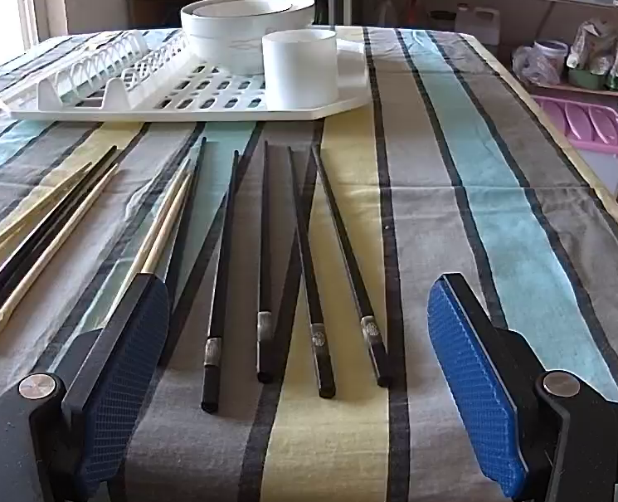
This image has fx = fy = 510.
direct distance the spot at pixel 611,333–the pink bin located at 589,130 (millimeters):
1380
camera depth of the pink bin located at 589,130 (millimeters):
1349
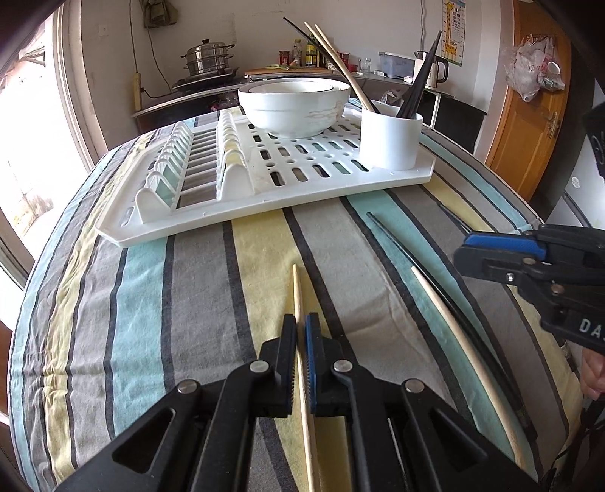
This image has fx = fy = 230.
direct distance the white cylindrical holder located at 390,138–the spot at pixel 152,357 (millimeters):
269
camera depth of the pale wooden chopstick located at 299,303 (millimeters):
134
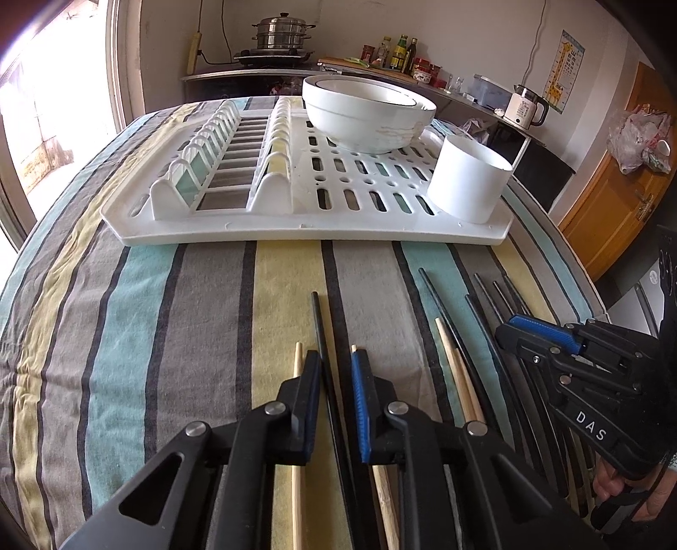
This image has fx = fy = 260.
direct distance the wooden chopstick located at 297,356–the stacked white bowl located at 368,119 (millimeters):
215
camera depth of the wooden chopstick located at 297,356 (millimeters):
127
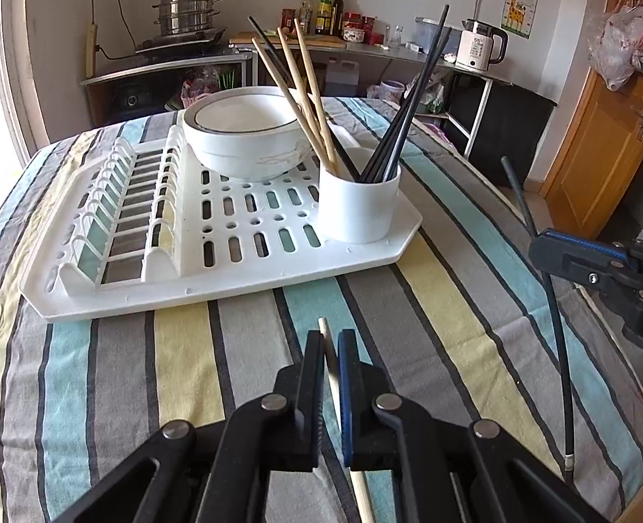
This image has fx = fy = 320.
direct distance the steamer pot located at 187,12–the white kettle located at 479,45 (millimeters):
1195
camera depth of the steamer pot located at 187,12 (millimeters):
886
